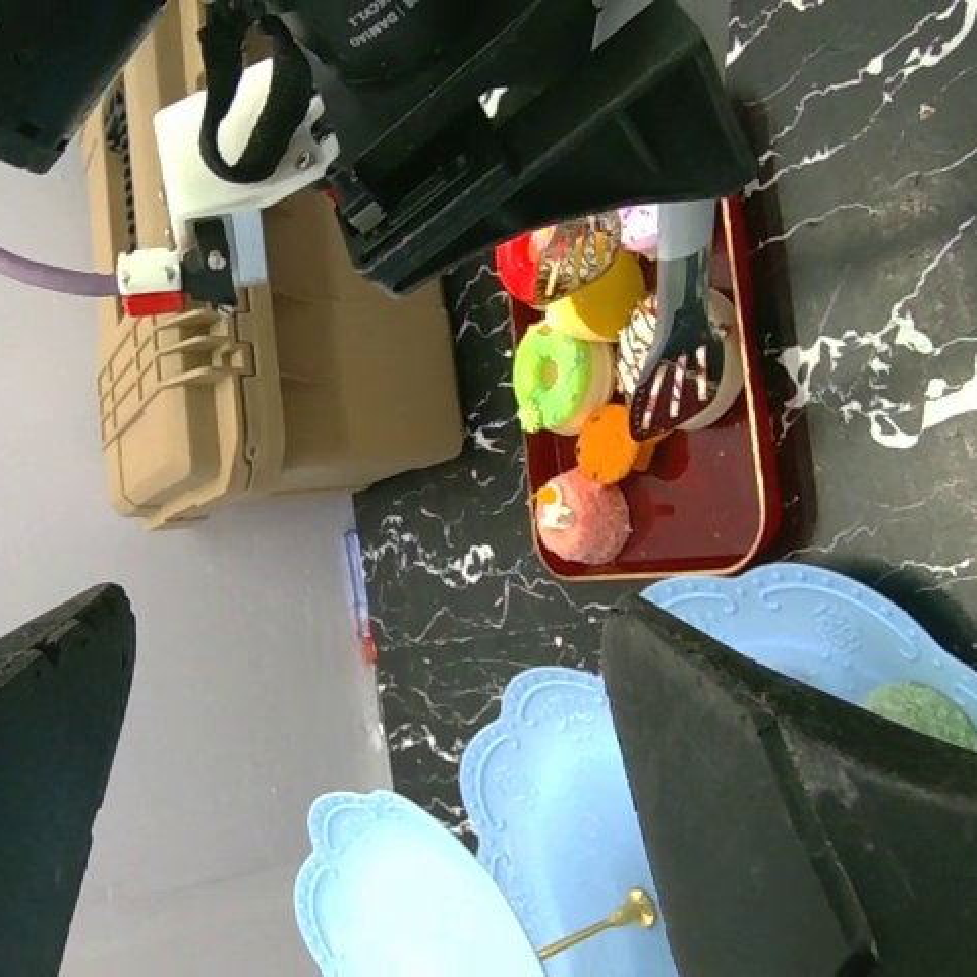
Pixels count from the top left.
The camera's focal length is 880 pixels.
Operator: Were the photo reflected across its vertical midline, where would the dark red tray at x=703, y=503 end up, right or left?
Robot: left
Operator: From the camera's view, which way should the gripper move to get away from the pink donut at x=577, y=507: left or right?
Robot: left
